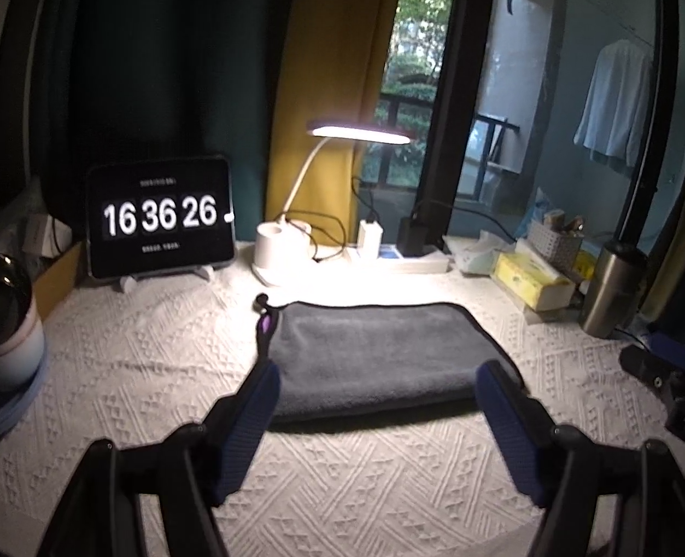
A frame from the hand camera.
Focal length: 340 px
- the spot at (315, 146) distance to camera: 50.6cm
- spatial distance the spot at (504, 267) to the spot at (200, 265): 51.7cm
- the spot at (504, 267) depth: 54.6cm
- the spot at (315, 146) ↔ the spot at (558, 145) distance: 232.3cm
- the spot at (490, 174) to the spot at (209, 184) straight line: 229.0cm
